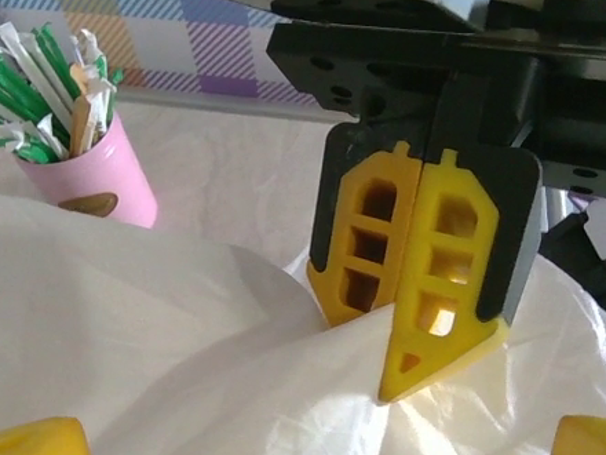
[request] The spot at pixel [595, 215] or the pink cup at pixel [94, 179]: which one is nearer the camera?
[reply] the spot at pixel [595, 215]
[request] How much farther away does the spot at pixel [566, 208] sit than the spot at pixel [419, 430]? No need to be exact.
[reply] 40 centimeters
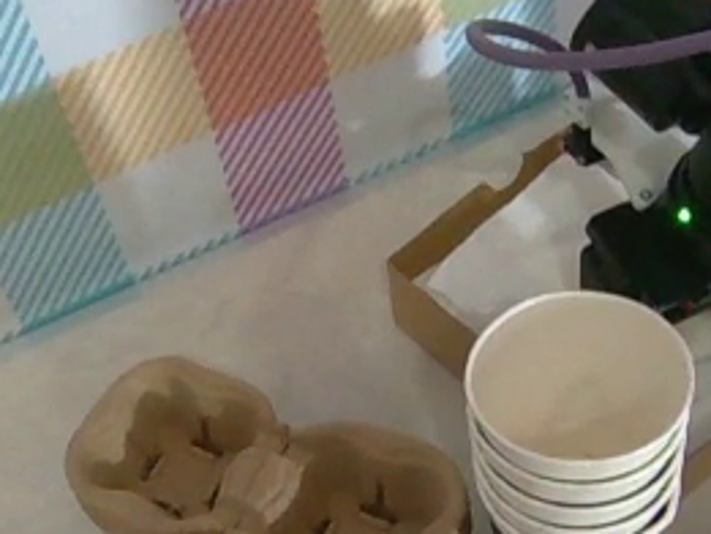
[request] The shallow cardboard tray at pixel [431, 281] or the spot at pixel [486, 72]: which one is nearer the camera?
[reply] the shallow cardboard tray at pixel [431, 281]
